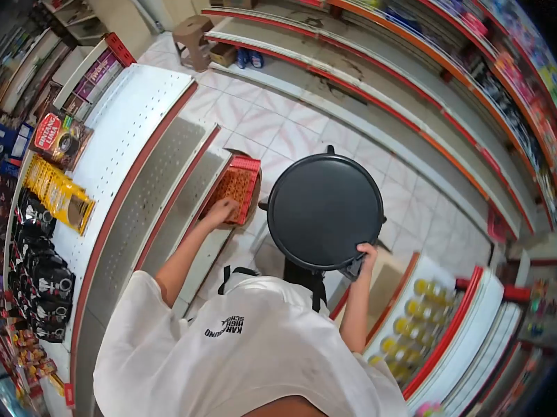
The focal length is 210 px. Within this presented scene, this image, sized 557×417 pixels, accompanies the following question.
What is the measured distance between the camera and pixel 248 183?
1147 mm

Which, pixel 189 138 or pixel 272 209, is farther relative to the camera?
pixel 189 138

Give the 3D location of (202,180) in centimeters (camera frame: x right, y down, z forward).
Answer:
(-33.0, -12.5, 88.4)

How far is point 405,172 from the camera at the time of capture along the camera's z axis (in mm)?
1516

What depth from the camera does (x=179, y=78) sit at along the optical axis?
0.402 m

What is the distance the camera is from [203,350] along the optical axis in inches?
7.75

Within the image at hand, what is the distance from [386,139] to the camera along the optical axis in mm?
1526

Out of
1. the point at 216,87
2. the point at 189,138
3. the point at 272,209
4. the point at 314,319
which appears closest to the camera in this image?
the point at 314,319

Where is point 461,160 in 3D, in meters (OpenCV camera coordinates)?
(1.323, -0.345, 1.088)

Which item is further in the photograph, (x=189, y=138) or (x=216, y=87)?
(x=216, y=87)

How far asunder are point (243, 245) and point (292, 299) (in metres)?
0.904

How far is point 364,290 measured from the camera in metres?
0.494

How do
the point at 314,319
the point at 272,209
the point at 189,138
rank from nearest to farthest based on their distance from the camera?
the point at 314,319, the point at 272,209, the point at 189,138

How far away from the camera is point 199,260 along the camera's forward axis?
1.133 m

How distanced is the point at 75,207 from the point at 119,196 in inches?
5.55

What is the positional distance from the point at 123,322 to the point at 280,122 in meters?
1.567

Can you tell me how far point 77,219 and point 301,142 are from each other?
142.3cm

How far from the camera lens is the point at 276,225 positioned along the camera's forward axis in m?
0.523

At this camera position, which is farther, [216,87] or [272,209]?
[216,87]

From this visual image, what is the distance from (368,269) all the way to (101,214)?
0.658 meters

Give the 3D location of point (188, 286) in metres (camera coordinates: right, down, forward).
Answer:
(-0.514, 0.452, 1.105)

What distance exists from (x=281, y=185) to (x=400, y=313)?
2.172 ft

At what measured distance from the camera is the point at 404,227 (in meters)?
1.510
